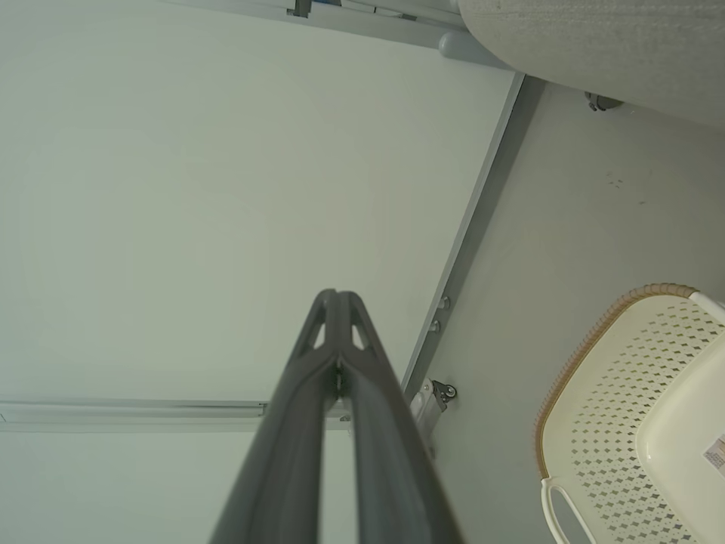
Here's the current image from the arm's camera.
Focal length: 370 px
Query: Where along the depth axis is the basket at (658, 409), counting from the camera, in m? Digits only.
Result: 0.470
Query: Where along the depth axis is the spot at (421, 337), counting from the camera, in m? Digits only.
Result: 1.041
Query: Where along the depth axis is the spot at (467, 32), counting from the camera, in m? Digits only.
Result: 0.645
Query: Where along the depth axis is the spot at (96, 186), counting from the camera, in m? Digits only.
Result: 0.666
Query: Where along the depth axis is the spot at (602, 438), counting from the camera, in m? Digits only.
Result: 0.492
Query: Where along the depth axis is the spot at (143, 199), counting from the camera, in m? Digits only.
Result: 0.699
